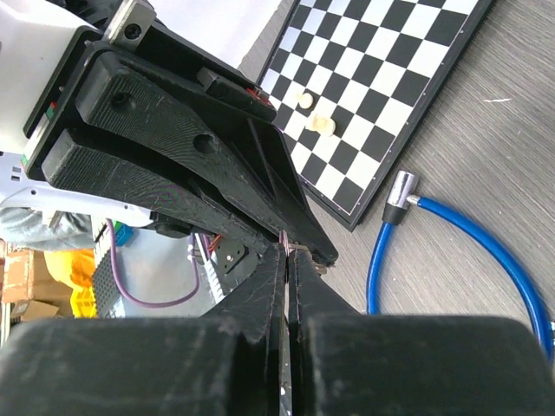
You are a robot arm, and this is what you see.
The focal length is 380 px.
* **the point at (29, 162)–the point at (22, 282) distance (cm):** 336.9
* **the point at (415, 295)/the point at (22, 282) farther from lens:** point at (22, 282)
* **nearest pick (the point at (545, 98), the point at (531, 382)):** point at (531, 382)
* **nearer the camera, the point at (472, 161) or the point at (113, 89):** point at (113, 89)
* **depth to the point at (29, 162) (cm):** 14.3
